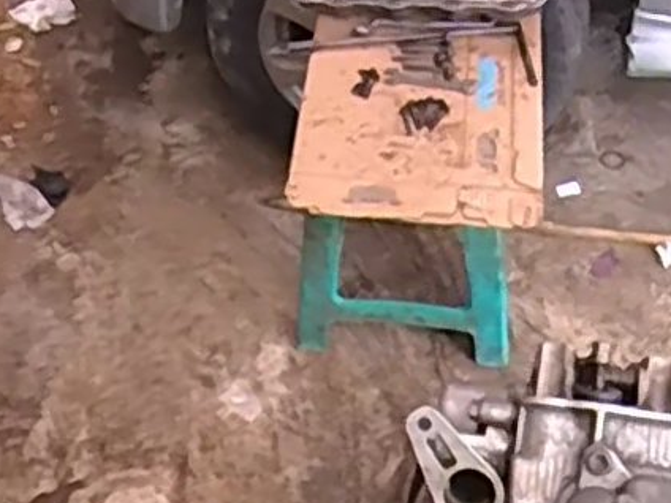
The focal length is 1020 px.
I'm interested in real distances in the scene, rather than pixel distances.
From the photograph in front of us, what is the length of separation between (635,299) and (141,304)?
30.09 inches

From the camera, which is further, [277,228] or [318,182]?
[277,228]

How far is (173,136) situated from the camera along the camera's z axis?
1766 millimetres

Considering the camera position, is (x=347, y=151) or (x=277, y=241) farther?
(x=277, y=241)

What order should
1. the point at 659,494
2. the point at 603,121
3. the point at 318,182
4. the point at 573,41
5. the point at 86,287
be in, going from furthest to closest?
the point at 603,121 > the point at 86,287 > the point at 573,41 > the point at 318,182 > the point at 659,494

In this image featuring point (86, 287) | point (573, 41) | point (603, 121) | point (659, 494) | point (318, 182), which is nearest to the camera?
point (659, 494)

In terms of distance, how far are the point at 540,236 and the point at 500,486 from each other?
3.451 ft

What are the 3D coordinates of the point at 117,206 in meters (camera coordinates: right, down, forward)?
(-0.350, -0.073, 1.674)

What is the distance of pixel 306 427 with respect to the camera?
1499mm

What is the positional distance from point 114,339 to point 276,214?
32.7cm

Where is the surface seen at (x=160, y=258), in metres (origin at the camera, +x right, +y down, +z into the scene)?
(-0.275, 0.011, 1.633)

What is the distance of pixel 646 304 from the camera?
1570 mm

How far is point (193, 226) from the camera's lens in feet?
5.540

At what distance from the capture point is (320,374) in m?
1.549

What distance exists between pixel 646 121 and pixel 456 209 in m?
0.761

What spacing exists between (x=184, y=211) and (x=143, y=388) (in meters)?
0.329

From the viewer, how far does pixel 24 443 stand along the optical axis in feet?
4.773

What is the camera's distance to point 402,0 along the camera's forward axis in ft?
4.247

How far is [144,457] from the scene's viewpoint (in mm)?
1459

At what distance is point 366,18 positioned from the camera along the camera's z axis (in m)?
1.276

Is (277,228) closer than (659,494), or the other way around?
(659,494)

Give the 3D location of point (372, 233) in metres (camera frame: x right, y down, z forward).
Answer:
(0.062, -0.030, 1.703)

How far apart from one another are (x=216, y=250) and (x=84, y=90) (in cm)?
38.3
